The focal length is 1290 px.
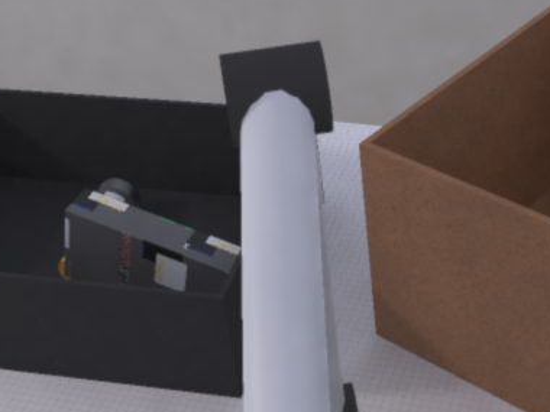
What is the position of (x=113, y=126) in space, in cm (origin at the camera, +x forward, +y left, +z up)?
(141.3, 17.4, 8.6)

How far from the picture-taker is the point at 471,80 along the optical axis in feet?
3.858

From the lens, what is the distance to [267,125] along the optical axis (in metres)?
0.712

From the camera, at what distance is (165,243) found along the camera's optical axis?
119.7 centimetres

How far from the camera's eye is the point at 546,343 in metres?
1.051

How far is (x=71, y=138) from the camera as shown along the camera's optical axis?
1.441m

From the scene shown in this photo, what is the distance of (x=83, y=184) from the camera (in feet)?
4.844

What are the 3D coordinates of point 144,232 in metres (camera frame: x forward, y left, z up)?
(1.205, 0.121, -0.024)

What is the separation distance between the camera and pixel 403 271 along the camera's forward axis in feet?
3.741

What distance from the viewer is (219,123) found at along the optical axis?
4.492ft

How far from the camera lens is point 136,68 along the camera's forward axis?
205.3cm
